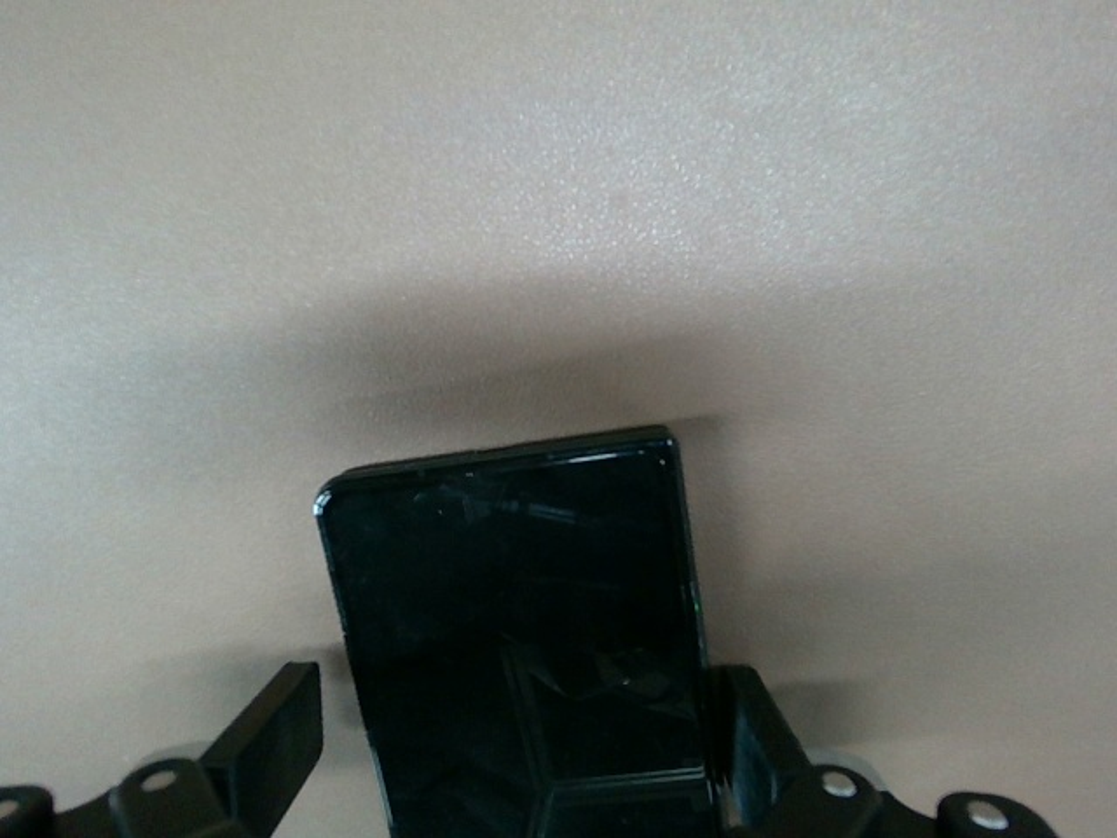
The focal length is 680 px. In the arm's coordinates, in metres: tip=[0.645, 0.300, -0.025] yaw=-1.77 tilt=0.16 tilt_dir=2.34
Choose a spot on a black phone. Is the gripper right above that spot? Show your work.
Black phone: at (517, 589)
Going straight down, the gripper lands at: (521, 682)
Gap right in the picture ≈ 0.005 m
Gap up in the picture ≈ 0.038 m
Picture right, in the arm's axes = (cos(yaw), sin(yaw)) = (cos(-1.77), sin(-1.77)) = (-0.198, -0.980)
Picture up, in the arm's axes = (-sin(yaw), cos(yaw)) = (0.980, -0.198)
Move = gap right × picture right + gap up × picture up = 0.005 × (-0.198, -0.980) + 0.038 × (0.980, -0.198) = (0.036, -0.012) m
New position = tip + move = (0.645, 0.300) + (0.036, -0.012) = (0.681, 0.288) m
Length of the move = √(0.036² + (-0.012)²) = 0.038 m
Lined up (within 0.02 m)? 0.038 ≥ 0.02, so no
